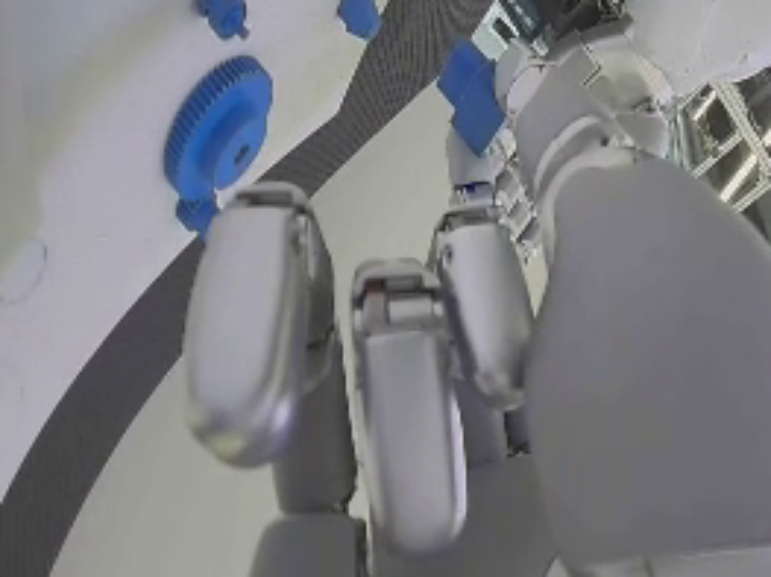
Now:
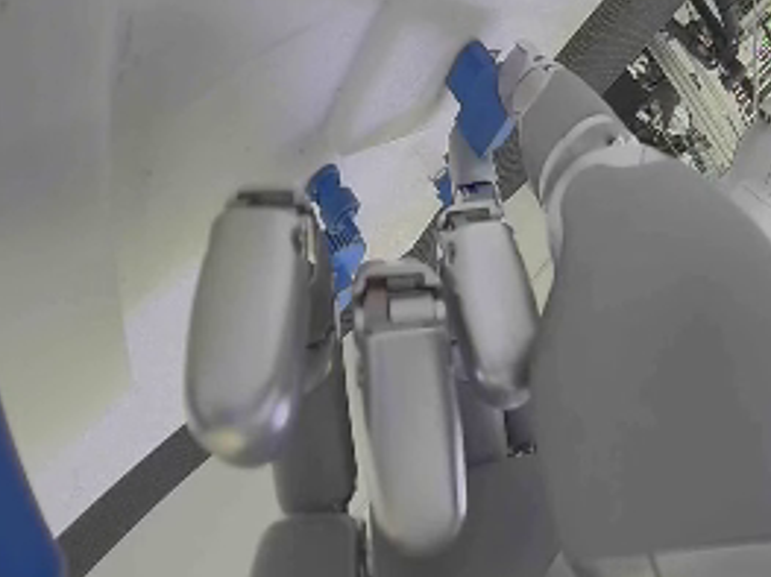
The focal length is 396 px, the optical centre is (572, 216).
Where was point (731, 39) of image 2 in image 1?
out of view
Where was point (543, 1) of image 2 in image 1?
out of view
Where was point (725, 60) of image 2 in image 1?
out of view
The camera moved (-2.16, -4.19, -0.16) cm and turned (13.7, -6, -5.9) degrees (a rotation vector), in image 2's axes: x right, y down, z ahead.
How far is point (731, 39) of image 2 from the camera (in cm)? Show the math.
In image 1: out of view, so can't triangulate
Estimated depth: about 65.3 cm
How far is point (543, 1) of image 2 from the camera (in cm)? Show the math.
In image 1: out of view, so can't triangulate
Estimated depth: about 15.6 cm
